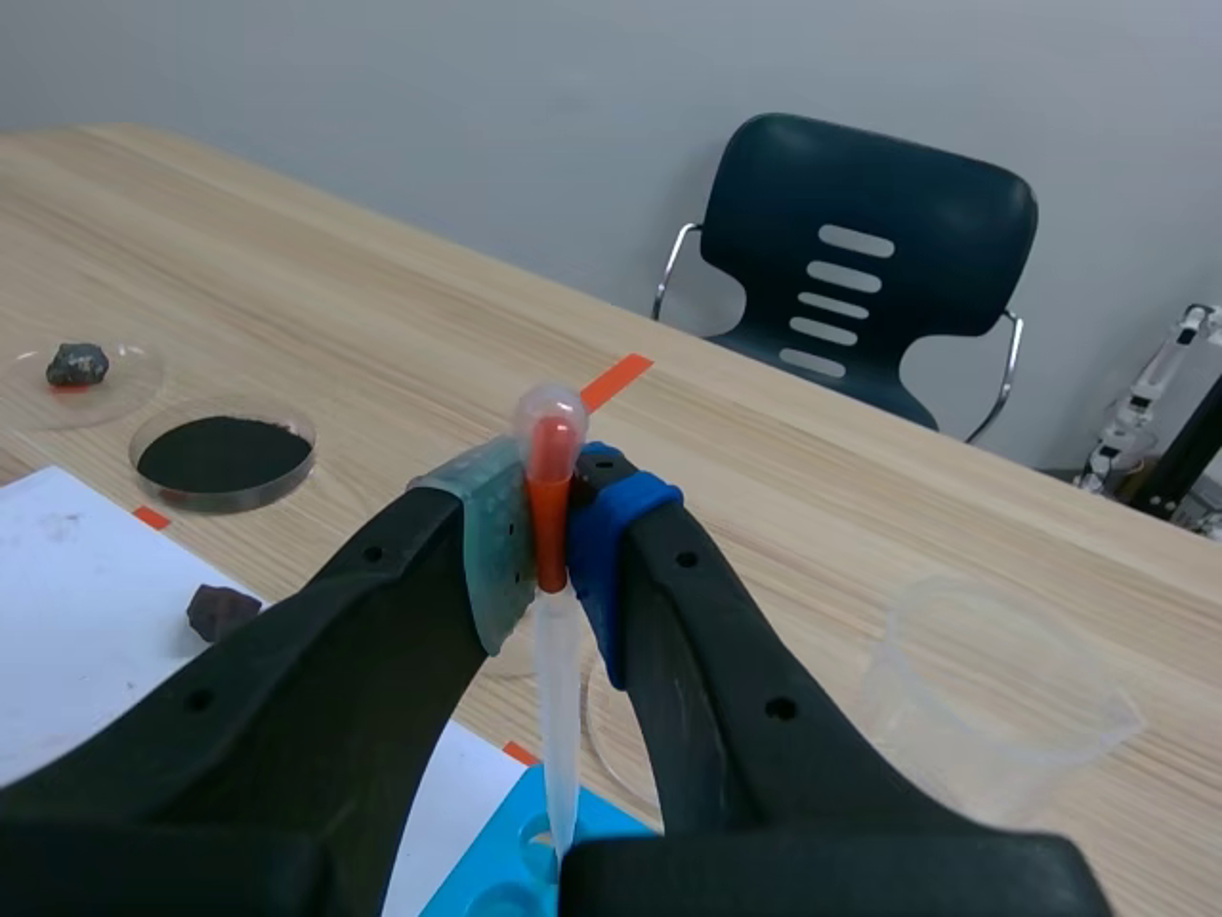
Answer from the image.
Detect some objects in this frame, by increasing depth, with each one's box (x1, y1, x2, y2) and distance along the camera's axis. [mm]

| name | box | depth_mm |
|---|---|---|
| petri dish | [857, 579, 1144, 827] | 275 |
| dark rock | [187, 585, 262, 644] | 301 |
| petri dish | [584, 657, 661, 812] | 303 |
| white paper sheet | [0, 468, 523, 917] | 313 |
| petri dish | [481, 604, 535, 680] | 327 |
| black powder | [137, 416, 311, 495] | 393 |
| petri dish | [128, 395, 317, 514] | 397 |
| petri dish | [0, 336, 164, 432] | 407 |
| dark rock | [46, 344, 109, 386] | 416 |
| dark green chair | [653, 115, 1037, 441] | 1097 |

